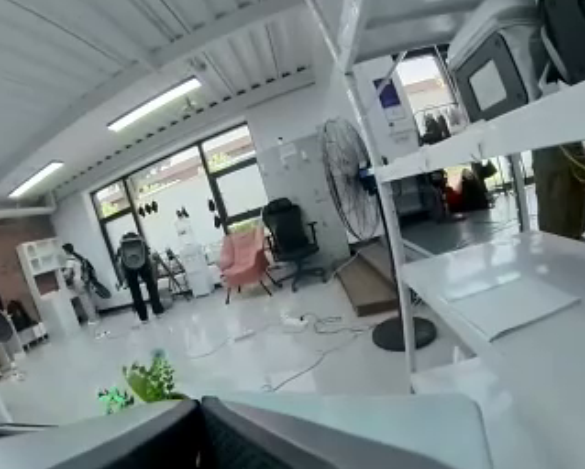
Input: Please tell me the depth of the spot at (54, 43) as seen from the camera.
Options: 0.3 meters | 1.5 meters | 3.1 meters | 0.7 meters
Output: 1.5 meters
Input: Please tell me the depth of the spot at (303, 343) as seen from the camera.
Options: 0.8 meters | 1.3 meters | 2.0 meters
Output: 2.0 meters
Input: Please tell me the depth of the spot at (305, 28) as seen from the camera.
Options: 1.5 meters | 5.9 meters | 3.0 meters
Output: 3.0 meters
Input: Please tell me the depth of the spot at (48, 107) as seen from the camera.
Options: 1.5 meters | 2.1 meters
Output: 2.1 meters
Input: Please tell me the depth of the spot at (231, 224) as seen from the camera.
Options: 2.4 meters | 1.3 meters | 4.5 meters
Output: 4.5 meters
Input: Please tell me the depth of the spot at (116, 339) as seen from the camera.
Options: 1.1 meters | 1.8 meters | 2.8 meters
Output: 2.8 meters
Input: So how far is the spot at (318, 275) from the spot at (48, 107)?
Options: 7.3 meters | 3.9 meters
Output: 3.9 meters
